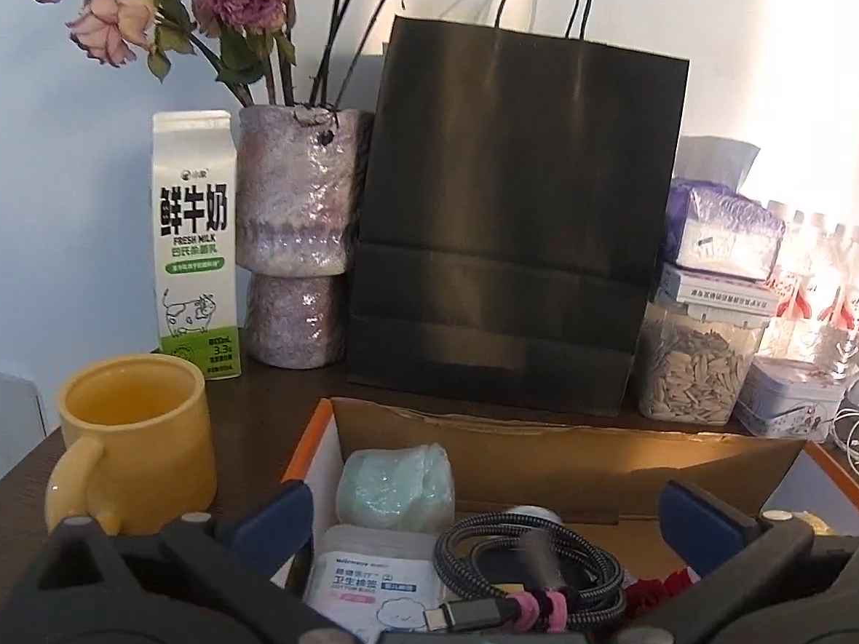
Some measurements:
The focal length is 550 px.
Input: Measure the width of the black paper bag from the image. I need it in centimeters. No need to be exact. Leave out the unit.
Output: 25
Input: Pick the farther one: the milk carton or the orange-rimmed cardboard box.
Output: milk carton
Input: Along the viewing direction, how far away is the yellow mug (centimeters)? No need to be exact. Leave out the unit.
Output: 23
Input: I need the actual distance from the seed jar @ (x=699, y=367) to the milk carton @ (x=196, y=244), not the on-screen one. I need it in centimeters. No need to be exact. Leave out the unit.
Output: 45
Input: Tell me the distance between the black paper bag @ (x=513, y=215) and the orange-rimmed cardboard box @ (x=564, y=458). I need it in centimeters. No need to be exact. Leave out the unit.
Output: 21
